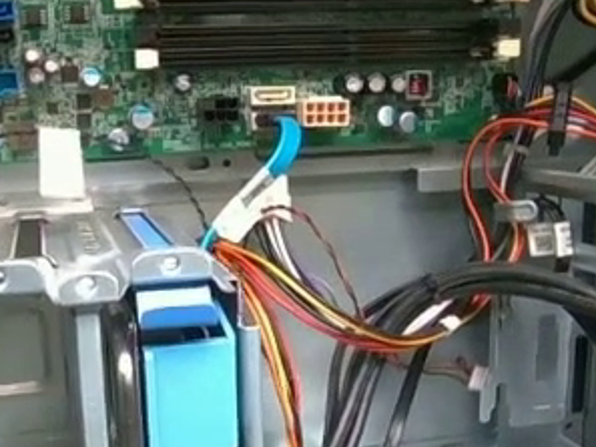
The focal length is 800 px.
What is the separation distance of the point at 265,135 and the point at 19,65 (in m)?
0.097

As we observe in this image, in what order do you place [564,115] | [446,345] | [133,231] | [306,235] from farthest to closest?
[446,345] > [306,235] > [564,115] > [133,231]

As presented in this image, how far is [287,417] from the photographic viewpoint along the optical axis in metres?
0.274

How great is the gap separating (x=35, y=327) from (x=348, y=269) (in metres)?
0.136

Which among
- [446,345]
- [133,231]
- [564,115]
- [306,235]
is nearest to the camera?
[133,231]

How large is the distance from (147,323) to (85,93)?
0.153 m

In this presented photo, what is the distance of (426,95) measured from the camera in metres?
0.327

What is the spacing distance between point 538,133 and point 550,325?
0.080 meters

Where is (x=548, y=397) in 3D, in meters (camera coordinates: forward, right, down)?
(0.324, 0.098, 0.069)

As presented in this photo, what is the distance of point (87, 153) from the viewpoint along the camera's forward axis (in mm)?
296

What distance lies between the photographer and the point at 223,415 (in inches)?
7.00

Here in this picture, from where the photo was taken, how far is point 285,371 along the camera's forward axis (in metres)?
0.276

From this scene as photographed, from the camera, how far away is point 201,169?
0.319 meters

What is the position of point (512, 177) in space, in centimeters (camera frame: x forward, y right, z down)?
(33.5, 8.5, -1.8)

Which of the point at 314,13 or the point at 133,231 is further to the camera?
the point at 314,13

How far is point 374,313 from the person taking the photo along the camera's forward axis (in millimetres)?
307

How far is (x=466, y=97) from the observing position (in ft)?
1.121

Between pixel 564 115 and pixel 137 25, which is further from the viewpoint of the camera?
pixel 564 115

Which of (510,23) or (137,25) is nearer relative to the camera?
(137,25)

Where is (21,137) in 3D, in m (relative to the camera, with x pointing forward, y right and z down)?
(0.285, -0.102, -0.032)

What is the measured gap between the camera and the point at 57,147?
24.3 centimetres

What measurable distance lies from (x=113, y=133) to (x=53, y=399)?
0.380 feet
